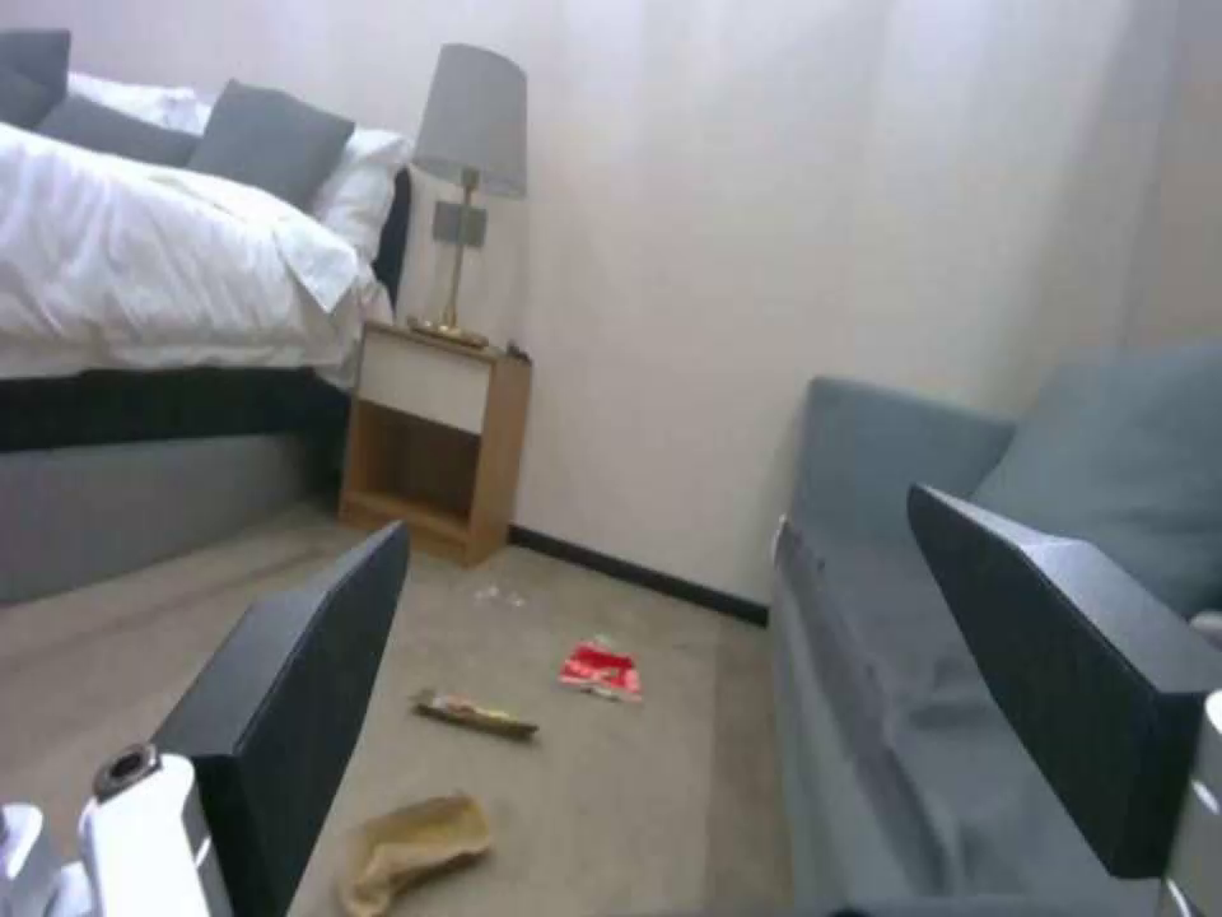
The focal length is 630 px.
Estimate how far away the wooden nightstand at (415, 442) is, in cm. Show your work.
Physical size ~ 47.9 cm
Edges: (349, 432), (519, 460)
Size in pixels = sqrt((519 - 349)**2 + (460 - 432)**2) = 172 px
Distance = focal length * physical size / size in pixels = 630 * 47.9 / 172 = 175.4 cm
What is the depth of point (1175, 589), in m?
0.91
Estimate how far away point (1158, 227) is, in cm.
161.3
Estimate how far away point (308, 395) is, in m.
1.65
